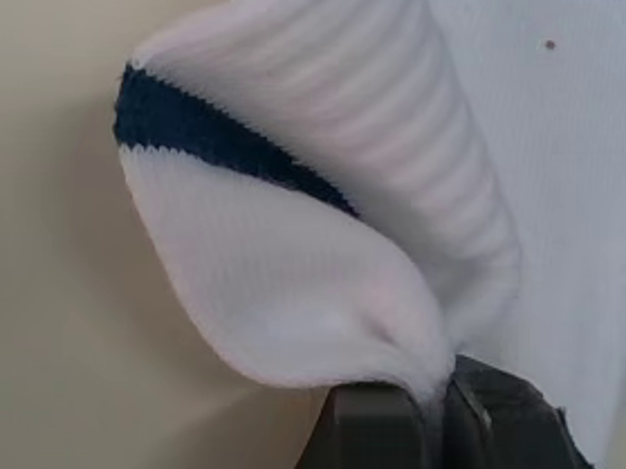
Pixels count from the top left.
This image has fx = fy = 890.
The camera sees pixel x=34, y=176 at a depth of 9 centimeters.
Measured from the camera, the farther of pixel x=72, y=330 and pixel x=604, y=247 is pixel x=604, y=247.
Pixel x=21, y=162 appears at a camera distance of 9 centimeters.
